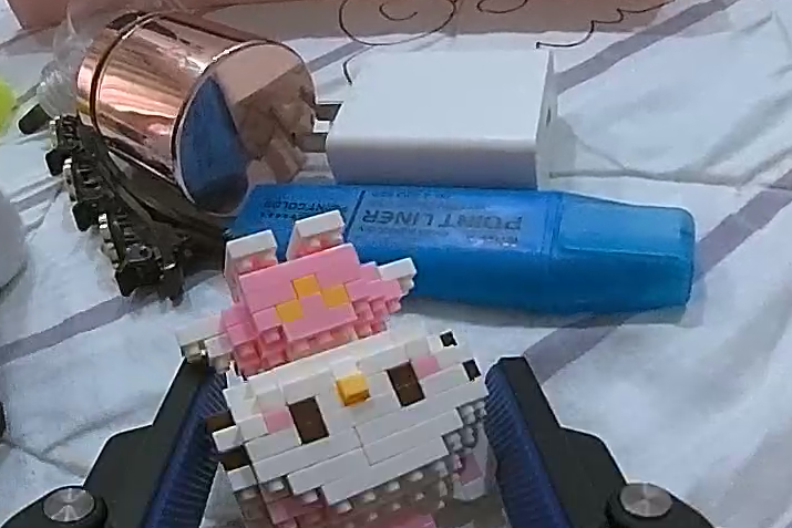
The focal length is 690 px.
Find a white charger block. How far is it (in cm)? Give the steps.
Position in the image: (422, 117)
Edge pixels: (338, 112), (551, 119)
Span in the image = √((551 - 338)² + (119 - 112)²) = 213 px
Real span ≈ 4.9 cm
Depth = focal length · real span / span in the image = 690 · 4.9 / 213 = 15.9 cm
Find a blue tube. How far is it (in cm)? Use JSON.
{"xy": [545, 251], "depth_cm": 12.6}
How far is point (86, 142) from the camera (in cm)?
17.8
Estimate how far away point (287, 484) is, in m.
0.092
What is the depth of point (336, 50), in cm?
21.3
